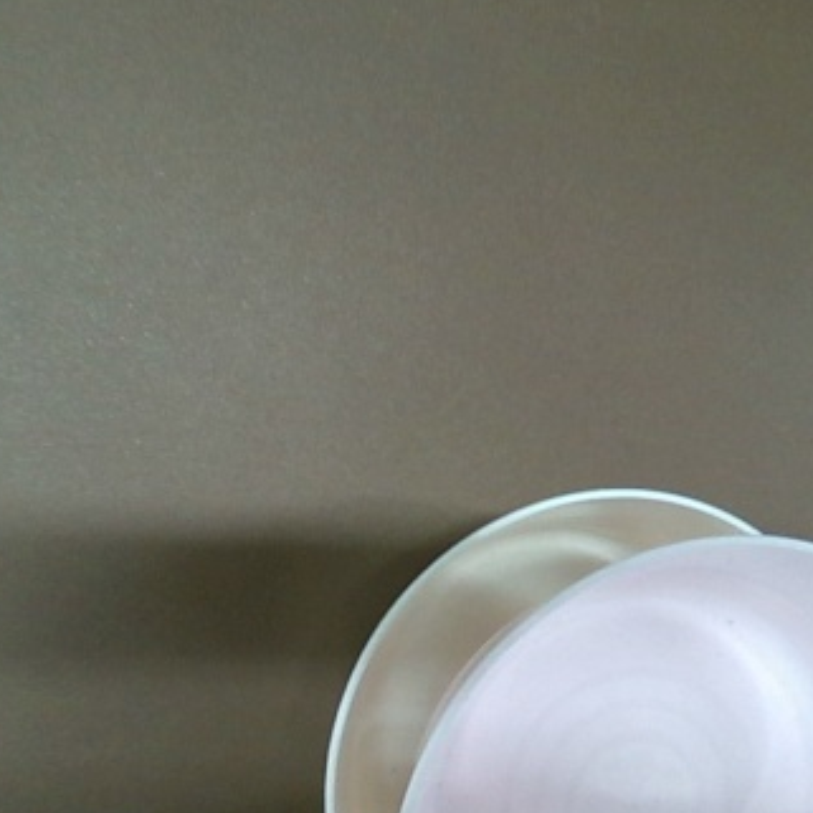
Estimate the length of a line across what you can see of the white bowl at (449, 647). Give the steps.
Real span ≈ 10.2 cm
Edge pixels: (325, 771), (658, 491)
Span in pixels = √((658 − 325)² + (771 − 491)²) = 435 px
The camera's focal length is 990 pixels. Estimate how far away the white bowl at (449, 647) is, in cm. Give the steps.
Distance from the camera = focal length × real span ÷ span in pixels = 990 × 10.2 ÷ 435 = 23.2 cm
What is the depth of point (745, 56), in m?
0.230
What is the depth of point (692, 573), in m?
0.176
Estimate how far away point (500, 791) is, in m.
0.199
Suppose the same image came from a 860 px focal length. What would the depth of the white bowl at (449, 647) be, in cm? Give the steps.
Distance from the camera = focal length × real span ÷ span in pixels = 860 × 10.2 ÷ 435 = 20.2 cm
